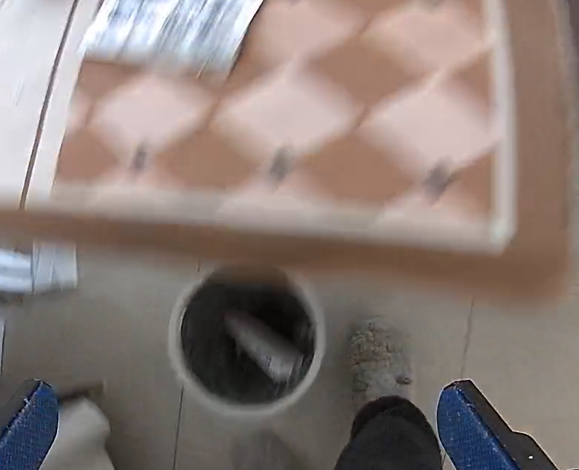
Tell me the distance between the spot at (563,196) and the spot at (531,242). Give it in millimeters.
The spot at (531,242) lies at a distance from the spot at (563,196) of about 36 mm.

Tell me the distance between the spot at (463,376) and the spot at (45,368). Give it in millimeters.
The spot at (45,368) lies at a distance from the spot at (463,376) of about 1004 mm.

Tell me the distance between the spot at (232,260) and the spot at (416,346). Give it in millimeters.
The spot at (416,346) lies at a distance from the spot at (232,260) of about 745 mm.

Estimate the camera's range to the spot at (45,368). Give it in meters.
The depth of the spot at (45,368) is 1.023 m.

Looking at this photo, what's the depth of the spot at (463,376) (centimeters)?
In camera coordinates, the spot at (463,376) has a depth of 89.0 cm.

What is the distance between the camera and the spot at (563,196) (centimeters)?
The distance from the camera to the spot at (563,196) is 23.8 cm.

